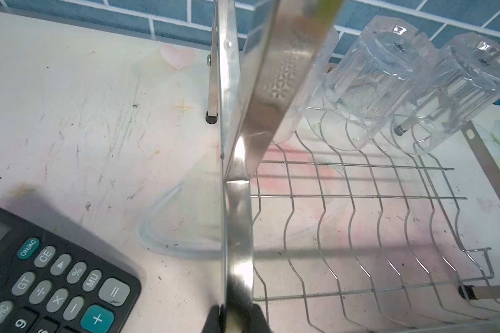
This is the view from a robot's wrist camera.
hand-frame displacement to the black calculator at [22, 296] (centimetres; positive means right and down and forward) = [-16.5, 5.5, 5.5]
